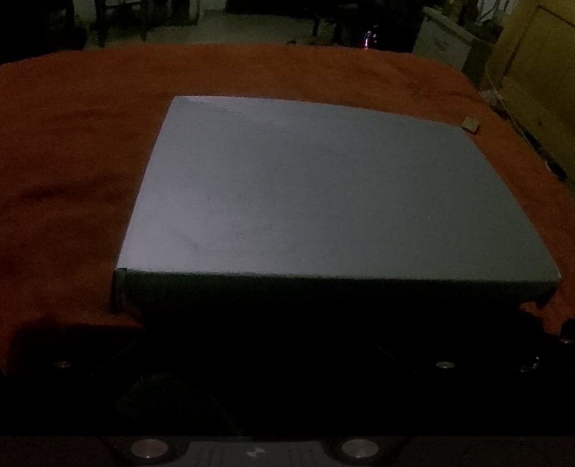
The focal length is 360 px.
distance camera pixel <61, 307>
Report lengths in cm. 30.5cm
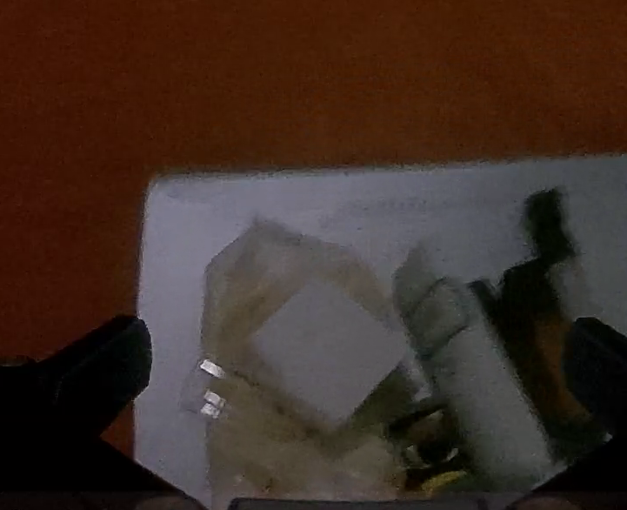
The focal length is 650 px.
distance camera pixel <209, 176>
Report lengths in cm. 41.7cm
